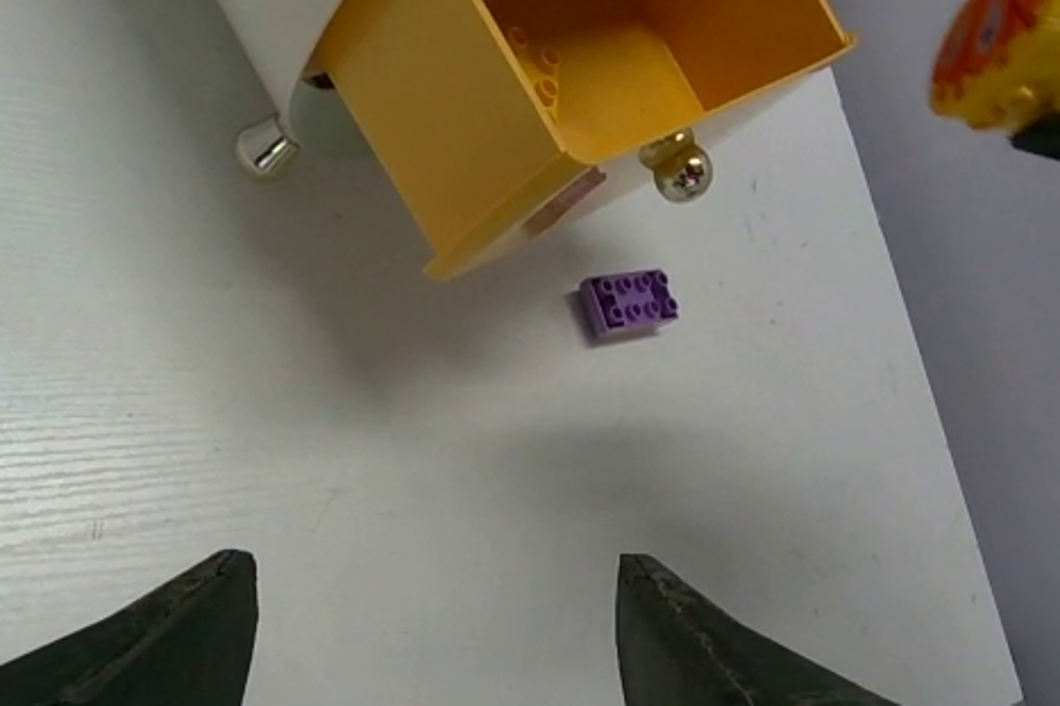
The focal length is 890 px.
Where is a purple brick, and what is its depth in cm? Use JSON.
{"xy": [625, 303], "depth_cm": 49.9}
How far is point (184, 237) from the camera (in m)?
0.375
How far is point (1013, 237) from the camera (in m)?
0.715
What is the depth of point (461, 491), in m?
0.423
